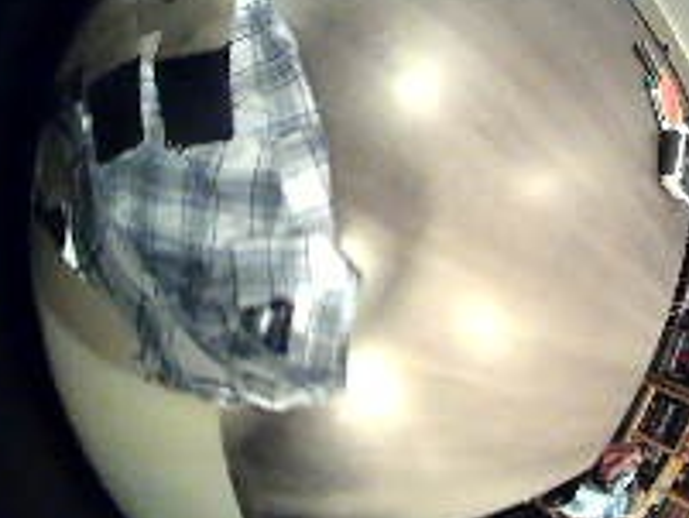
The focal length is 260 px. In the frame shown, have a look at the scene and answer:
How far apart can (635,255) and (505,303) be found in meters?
0.30

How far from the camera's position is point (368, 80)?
0.21 metres

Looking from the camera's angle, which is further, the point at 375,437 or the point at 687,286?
the point at 687,286

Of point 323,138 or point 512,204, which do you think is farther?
point 512,204

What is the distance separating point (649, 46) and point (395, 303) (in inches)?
29.92

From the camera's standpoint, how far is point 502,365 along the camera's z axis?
0.857 ft

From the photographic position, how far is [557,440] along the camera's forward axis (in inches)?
11.63

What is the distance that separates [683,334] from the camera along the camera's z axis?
2.056ft

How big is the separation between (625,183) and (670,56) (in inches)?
66.53

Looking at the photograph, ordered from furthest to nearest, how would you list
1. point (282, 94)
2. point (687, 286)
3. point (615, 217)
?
point (687, 286)
point (615, 217)
point (282, 94)

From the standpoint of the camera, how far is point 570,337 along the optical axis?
25.9 centimetres

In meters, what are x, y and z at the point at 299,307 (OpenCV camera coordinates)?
(-0.037, 0.038, 0.225)

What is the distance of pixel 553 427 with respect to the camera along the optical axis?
288mm

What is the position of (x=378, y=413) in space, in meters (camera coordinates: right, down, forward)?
(0.021, 0.163, 0.267)

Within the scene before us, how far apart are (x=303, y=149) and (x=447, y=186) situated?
0.13 m

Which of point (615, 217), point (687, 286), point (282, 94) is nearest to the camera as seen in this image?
point (282, 94)

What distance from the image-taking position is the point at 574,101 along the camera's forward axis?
202 millimetres

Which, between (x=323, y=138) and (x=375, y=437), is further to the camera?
(x=375, y=437)

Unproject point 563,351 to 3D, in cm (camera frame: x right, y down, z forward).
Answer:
(28.4, 14.8, 26.2)

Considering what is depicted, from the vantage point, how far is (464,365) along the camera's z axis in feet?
0.85

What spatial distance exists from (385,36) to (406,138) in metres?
0.11

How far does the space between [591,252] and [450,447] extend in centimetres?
33.5

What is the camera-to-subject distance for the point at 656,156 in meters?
0.20
